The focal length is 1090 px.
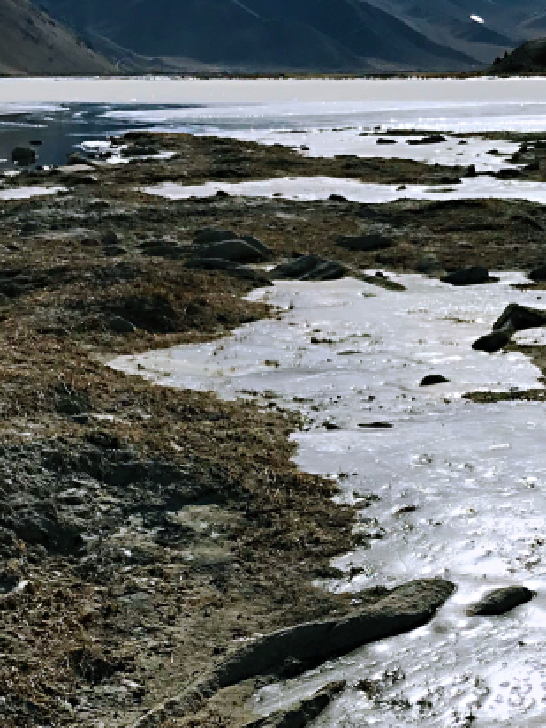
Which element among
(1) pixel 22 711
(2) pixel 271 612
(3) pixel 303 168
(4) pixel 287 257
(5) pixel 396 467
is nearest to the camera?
(1) pixel 22 711

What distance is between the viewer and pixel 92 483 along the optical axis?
13.2 meters

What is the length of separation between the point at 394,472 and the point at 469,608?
423 centimetres

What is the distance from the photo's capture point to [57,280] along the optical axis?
27.4 meters

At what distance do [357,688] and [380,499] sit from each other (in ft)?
14.9

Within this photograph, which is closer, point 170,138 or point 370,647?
point 370,647

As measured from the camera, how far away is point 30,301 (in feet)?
82.6

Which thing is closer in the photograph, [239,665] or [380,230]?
[239,665]

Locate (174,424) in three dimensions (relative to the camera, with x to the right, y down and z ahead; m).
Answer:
(-1.38, 0.89, 15.72)

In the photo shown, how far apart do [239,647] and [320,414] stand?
7813 millimetres

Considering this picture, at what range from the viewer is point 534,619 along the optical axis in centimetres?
1008

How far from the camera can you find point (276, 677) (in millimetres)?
9540

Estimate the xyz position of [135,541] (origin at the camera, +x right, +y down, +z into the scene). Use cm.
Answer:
(-151, 197, 1210)

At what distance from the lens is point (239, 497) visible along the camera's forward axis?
44.0 feet

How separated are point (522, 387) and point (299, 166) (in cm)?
3900

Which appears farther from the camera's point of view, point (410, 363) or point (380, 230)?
point (380, 230)

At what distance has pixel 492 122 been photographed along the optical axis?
80034mm

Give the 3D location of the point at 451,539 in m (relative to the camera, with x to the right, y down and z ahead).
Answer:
(2.02, 1.98, 12.09)

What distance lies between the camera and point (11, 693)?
9159mm

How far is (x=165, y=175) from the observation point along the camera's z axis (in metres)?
53.1

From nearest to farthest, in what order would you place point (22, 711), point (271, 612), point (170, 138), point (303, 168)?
point (22, 711), point (271, 612), point (303, 168), point (170, 138)

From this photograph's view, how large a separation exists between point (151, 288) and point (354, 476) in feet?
41.1

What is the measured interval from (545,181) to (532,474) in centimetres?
3461
